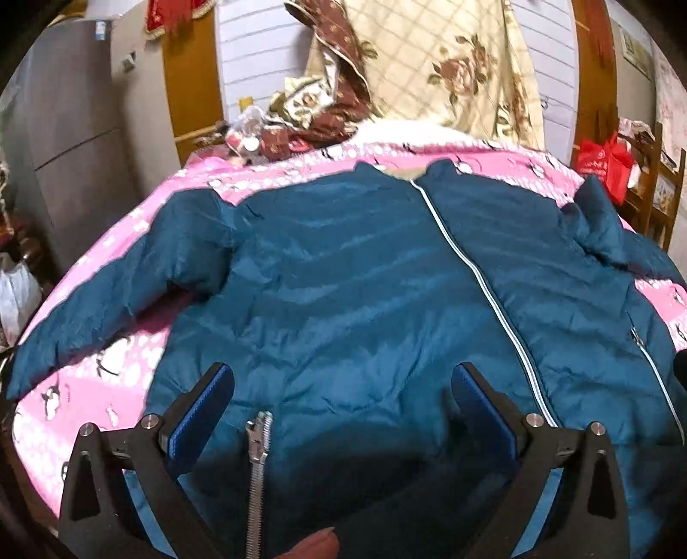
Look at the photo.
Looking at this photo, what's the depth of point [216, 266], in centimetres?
21.2 cm
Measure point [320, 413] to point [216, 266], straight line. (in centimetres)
15.4 cm
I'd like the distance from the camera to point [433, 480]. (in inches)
3.8 in
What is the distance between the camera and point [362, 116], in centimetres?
81.6 cm
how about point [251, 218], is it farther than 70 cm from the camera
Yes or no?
No
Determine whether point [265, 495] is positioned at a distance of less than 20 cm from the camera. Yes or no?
Yes
